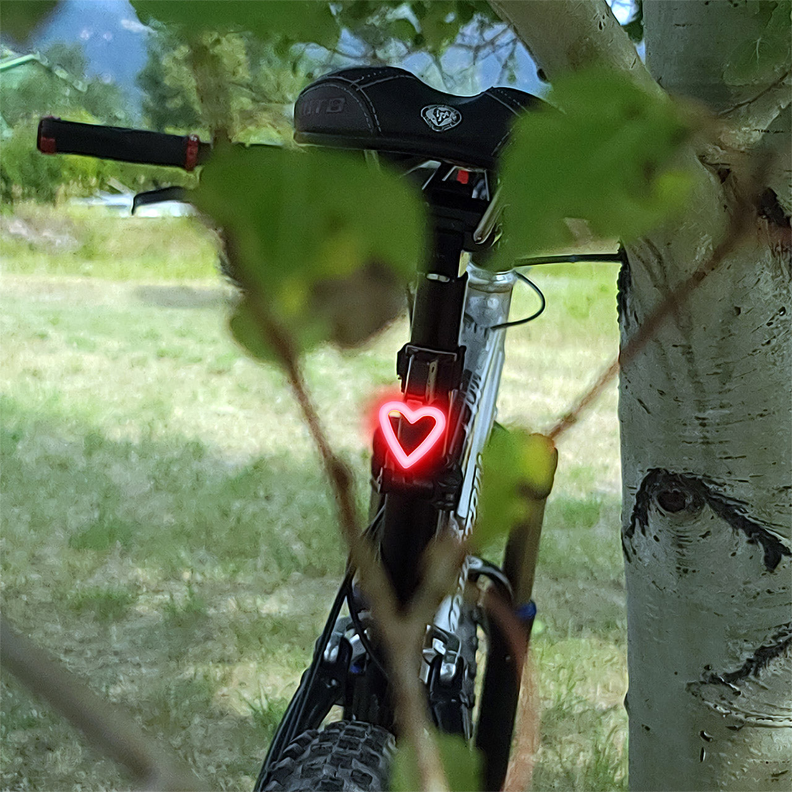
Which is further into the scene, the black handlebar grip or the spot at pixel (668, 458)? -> spot at pixel (668, 458)
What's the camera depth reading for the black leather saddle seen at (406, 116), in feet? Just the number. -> 3.5
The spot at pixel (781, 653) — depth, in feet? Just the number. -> 4.7
